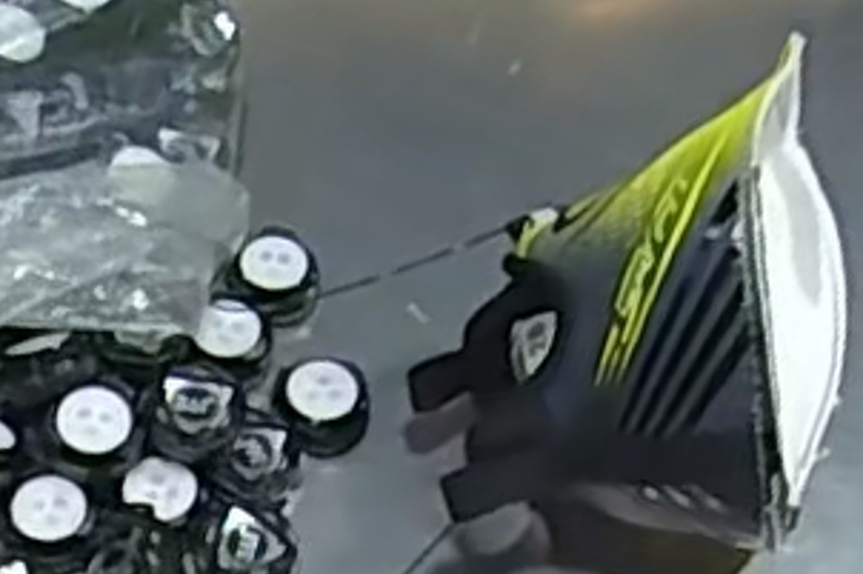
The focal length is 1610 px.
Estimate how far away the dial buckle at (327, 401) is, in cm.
46.4
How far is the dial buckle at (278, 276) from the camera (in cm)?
48.9
